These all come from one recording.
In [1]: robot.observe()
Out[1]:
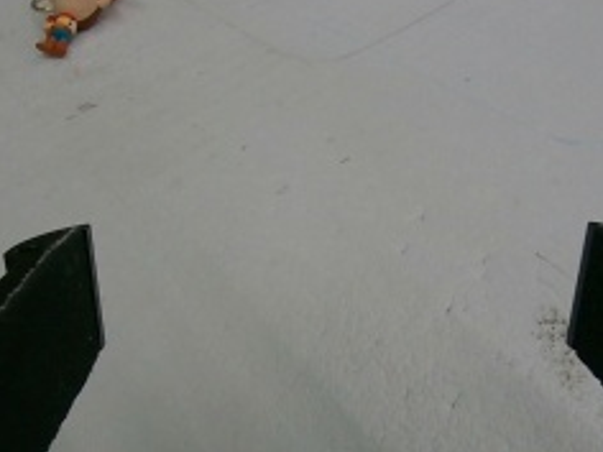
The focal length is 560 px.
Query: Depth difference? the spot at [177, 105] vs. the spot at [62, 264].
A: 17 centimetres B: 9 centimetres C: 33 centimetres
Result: A
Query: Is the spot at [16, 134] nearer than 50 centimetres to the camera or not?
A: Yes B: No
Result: A
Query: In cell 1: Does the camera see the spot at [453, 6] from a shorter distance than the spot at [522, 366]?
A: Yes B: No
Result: B
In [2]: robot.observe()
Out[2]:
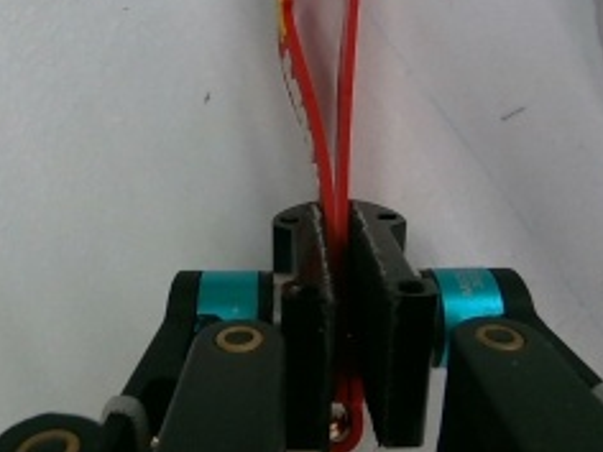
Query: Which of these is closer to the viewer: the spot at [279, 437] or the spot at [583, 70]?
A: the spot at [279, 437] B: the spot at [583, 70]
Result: A
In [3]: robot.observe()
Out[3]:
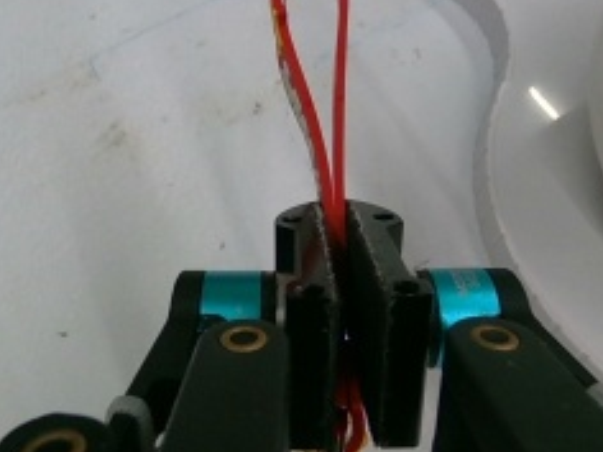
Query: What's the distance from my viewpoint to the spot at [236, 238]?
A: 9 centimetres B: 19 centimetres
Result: B
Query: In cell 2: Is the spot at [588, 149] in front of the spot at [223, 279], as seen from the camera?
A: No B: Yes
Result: A
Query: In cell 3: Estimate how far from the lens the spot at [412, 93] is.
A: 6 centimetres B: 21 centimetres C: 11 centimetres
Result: B
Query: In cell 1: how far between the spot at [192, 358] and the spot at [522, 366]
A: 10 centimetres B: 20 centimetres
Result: A
